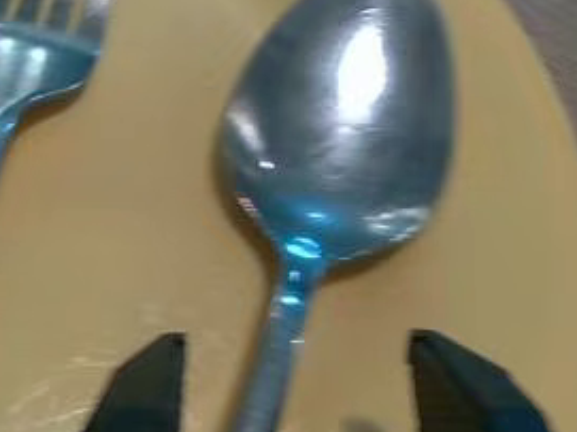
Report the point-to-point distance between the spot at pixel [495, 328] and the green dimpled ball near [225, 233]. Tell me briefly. This photo doesn't show any green dimpled ball.
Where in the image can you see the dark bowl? I can't tell, because I don't see any dark bowl.
